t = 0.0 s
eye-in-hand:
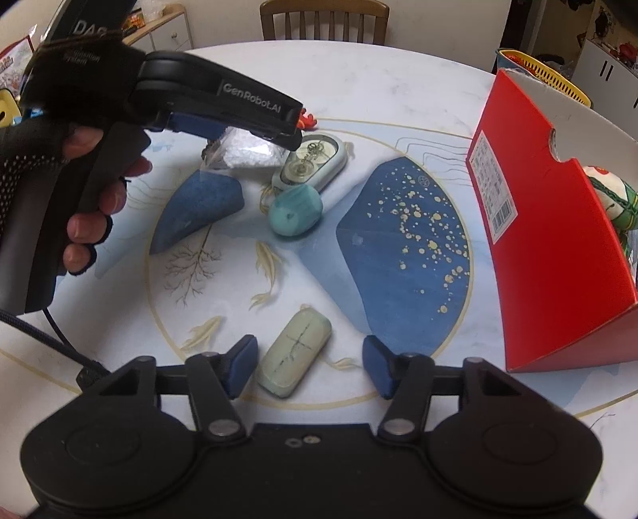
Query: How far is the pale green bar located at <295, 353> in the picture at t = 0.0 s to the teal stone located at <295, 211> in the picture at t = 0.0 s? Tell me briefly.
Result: Around 92 millimeters.
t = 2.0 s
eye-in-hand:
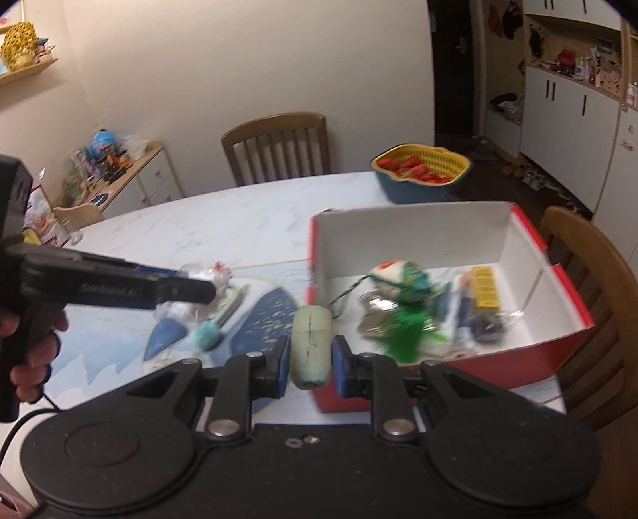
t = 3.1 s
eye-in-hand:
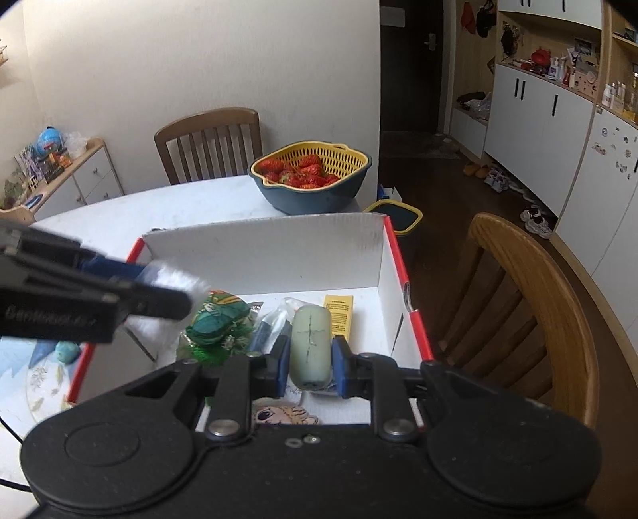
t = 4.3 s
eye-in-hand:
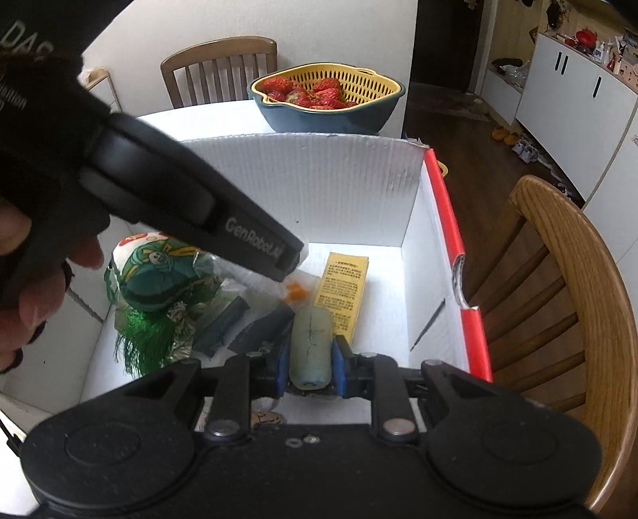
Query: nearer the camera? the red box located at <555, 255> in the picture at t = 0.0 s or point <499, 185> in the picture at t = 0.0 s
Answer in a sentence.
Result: The red box located at <555, 255> in the picture at t = 0.0 s is nearer.
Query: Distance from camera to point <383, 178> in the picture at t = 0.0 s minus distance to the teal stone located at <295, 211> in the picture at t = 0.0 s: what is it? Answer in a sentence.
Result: I'd say 47 millimeters.
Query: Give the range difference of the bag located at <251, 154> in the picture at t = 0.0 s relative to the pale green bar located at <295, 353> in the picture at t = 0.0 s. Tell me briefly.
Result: 68 millimeters behind.
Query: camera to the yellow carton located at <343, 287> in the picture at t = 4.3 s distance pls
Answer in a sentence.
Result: I'd say 208 millimeters.
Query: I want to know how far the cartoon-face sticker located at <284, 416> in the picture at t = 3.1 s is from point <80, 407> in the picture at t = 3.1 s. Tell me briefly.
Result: Around 207 millimeters, point to point.
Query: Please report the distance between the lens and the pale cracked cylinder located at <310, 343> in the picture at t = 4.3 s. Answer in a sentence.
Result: That's 133 millimeters.
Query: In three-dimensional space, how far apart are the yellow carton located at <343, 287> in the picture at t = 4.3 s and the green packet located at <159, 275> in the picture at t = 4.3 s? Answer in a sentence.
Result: They're about 122 millimeters apart.
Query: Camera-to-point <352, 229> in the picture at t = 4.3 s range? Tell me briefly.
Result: Around 254 millimeters.
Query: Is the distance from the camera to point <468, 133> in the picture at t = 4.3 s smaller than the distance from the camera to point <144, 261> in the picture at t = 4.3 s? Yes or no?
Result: No
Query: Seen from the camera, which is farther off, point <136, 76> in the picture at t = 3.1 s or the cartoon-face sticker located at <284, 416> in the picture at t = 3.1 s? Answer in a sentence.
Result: Point <136, 76> in the picture at t = 3.1 s is deeper.
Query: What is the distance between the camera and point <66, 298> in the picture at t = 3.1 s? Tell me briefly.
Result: 74 millimeters or so.
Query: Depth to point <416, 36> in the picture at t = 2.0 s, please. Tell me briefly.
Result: Estimated at 925 millimeters.
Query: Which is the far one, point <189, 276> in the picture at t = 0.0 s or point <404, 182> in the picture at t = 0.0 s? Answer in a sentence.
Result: Point <404, 182> in the picture at t = 0.0 s is further away.
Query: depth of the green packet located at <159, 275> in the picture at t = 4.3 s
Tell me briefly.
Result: Depth: 155 millimeters.
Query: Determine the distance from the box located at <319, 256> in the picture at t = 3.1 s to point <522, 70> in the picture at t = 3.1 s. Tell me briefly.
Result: Approximately 2235 millimeters.
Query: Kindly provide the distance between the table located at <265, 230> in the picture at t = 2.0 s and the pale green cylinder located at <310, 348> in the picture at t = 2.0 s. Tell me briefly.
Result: Around 459 millimeters, point to point.
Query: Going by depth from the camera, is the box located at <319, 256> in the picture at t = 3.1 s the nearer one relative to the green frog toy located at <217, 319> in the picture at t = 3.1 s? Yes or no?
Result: No
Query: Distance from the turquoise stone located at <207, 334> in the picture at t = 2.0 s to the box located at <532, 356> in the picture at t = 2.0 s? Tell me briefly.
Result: 375 millimeters or so.
